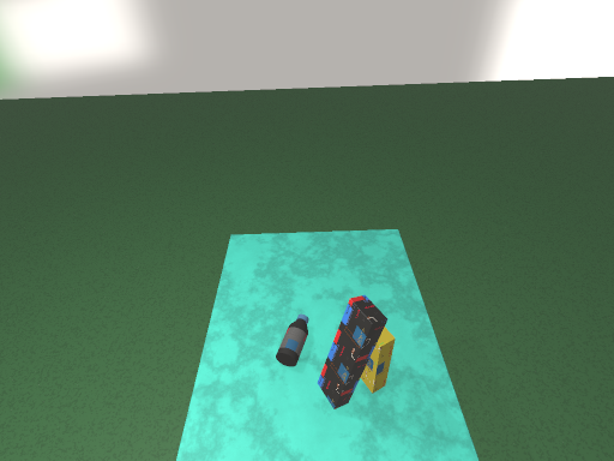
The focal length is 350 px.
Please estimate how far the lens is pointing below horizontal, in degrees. about 39 degrees
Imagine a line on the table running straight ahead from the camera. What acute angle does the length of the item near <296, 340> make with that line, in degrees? about 20 degrees
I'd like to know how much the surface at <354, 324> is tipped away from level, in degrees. about 72 degrees
